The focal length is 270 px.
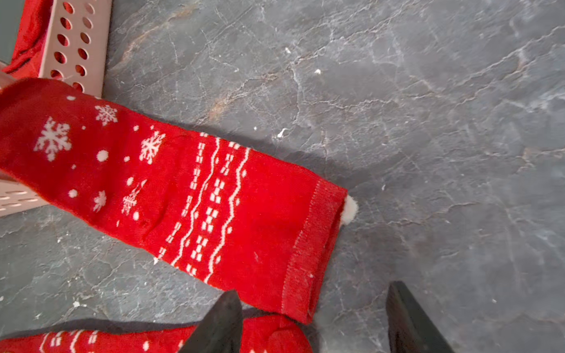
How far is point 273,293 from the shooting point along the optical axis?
16.1 cm

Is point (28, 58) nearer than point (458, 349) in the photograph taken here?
No

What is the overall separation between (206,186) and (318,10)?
145 mm

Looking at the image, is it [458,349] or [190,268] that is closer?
[458,349]

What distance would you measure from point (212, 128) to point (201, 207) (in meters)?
0.055

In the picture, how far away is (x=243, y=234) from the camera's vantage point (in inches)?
6.89

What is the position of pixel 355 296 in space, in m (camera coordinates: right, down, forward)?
(0.041, 0.060, 0.150)

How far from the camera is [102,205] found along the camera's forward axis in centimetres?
19.7

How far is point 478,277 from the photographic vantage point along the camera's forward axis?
133mm

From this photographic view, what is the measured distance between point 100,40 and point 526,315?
34.6cm

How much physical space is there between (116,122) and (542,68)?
0.276m

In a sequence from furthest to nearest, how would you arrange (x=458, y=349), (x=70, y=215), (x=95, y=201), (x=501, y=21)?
(x=70, y=215)
(x=95, y=201)
(x=501, y=21)
(x=458, y=349)

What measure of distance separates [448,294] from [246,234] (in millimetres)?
115

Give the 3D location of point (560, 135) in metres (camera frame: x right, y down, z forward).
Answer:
(0.149, -0.020, 0.131)

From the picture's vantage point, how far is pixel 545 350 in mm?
119

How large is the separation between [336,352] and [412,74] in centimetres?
15.7

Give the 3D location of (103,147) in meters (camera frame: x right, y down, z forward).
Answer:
(-0.120, -0.019, 0.198)

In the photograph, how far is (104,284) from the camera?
20.8cm

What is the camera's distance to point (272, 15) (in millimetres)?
210

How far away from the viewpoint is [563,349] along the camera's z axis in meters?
0.117

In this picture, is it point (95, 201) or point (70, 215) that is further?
point (70, 215)

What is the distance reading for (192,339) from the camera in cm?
7.8

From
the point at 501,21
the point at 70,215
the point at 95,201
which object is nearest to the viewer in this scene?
the point at 501,21
